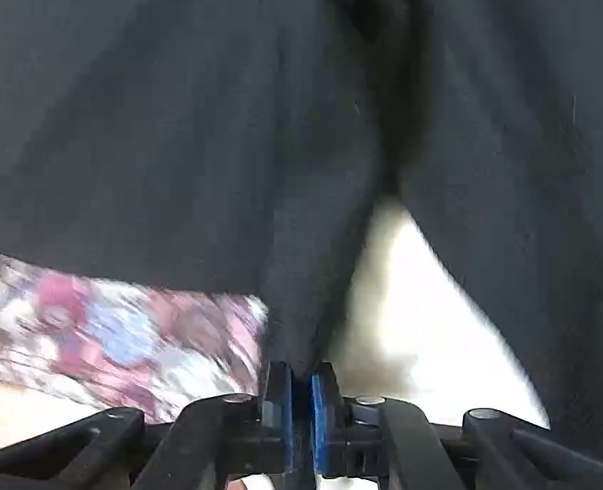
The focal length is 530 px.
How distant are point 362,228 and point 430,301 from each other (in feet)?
0.109

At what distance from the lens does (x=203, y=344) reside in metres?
0.210

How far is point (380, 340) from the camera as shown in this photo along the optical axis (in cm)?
18.0

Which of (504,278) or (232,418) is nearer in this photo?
(232,418)

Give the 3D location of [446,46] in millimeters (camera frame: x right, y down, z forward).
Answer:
(49, -67, 167)

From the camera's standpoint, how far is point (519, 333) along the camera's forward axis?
0.517 ft

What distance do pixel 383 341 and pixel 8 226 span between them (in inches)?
8.72

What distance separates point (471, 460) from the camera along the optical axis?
8.2 centimetres

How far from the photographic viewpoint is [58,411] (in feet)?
0.844

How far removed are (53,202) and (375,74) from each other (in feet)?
0.570

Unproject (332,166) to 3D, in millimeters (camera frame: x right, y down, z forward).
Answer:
(11, -27, 183)

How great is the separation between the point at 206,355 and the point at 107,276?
6.5cm

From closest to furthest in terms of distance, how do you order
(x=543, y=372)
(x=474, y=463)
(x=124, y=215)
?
(x=474, y=463) < (x=543, y=372) < (x=124, y=215)

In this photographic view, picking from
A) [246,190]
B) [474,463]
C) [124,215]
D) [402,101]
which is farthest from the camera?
[124,215]

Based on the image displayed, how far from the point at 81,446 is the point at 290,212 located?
121 mm

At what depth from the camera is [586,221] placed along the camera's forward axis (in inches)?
5.80

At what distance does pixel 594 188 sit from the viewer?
0.147 metres

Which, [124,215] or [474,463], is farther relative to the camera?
[124,215]

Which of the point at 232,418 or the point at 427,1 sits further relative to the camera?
the point at 427,1

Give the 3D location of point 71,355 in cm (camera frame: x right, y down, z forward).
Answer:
(-11.6, 5.5, 24.9)

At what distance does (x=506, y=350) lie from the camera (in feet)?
0.525

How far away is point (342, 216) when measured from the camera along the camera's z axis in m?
0.178

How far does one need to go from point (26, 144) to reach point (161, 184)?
0.107m
